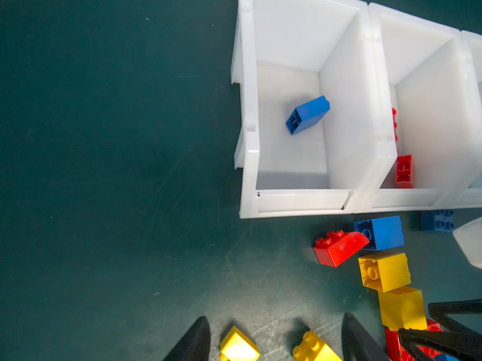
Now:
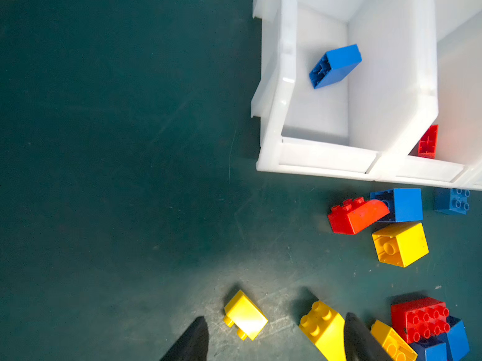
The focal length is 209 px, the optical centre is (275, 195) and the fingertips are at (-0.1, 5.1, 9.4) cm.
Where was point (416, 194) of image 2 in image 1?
[395, 221]
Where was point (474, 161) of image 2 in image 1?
[448, 185]
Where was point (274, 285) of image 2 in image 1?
[265, 318]
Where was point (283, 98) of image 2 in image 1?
[251, 165]
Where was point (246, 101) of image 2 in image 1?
[230, 155]
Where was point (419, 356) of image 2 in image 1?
out of view
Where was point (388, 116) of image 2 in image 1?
[355, 158]
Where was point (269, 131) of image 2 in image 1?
[245, 189]
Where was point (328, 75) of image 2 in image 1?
[301, 124]
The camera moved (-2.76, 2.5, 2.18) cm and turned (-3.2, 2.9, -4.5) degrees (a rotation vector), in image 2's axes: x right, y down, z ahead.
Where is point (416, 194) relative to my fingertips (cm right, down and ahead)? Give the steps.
Same point in image 1: (395, 221)
Lens distortion: small
With the camera's turn undone = (395, 221) rotated by (3.2, -2.9, 4.5) degrees = (379, 217)
Disparity in x = 379 - 416 = -37 px
Pixels from centre = 379 - 275 = 104 px
Depth = (focal length * move right - pixels from centre * move ahead) / disparity = (209 * (-2.76) - 104 * 2.18) / (-37) = (-576.84 - 226.72) / (-37) = -803.56 / (-37) = 21.7 cm
Right of the camera = (x - centre x) * depth / focal length = (416 - 275) * 21.7 / 209 = 14.6 cm
Down from the camera = (y - centre y) * depth / focal length = (194 - 195) * 21.7 / 209 = -0.1 cm
From the fingertips = (right, down, depth) - fingertips = (14.6, -0.1, 21.7) - (-0.1, 5.1, 9.4) = (14.7, -5.2, 12.3) cm
Would closing now pinch that exact spot? no
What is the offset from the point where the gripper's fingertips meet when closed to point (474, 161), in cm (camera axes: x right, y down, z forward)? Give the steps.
Same point in image 1: (448, 185)
Lens distortion: small
With the camera's turn undone = (448, 185) rotated by (3.2, -2.9, 4.5) degrees = (432, 187)
Disparity in x = 432 - 474 = -42 px
Pixels from centre = 432 - 275 = 157 px
Depth = (focal length * move right - pixels from centre * move ahead) / disparity = (209 * (-2.76) - 157 * 2.18) / (-42) = (-576.84 - 342.26) / (-42) = -919.1 / (-42) = 21.9 cm
Right of the camera: about 20.9 cm
Down from the camera: about -3.4 cm
From the fingertips = (right, down, depth) - fingertips = (20.9, -3.4, 21.9) - (-0.1, 5.1, 9.4) = (21.0, -8.5, 12.5) cm
Would closing now pinch that exact spot? no
